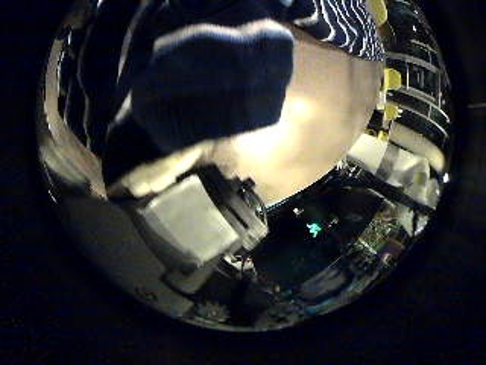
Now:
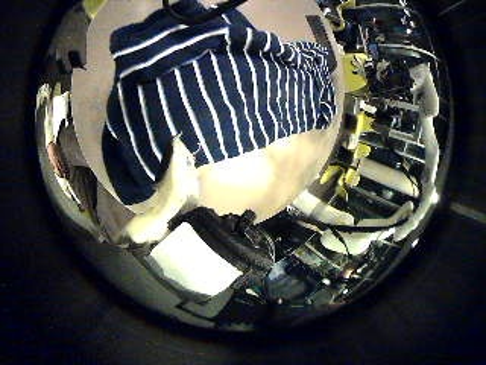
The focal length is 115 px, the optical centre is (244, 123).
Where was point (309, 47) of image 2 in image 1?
out of view
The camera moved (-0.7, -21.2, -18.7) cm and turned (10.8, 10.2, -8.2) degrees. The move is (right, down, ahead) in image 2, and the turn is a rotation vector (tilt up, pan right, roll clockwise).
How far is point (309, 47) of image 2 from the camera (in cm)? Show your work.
In image 1: out of view, so can't triangulate
Depth ≈ 24.7 cm
